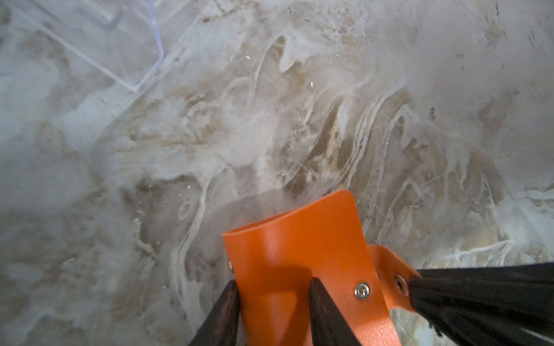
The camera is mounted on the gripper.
What's the camera depth reading for the snap stud near column 361, row 290?
Answer: about 100 millimetres
Relative to the point at column 243, row 244, how far back does the point at column 376, row 98 sit?
Answer: about 46 millimetres
Depth of the point at column 135, row 179 from the viewer?
Answer: about 92 millimetres
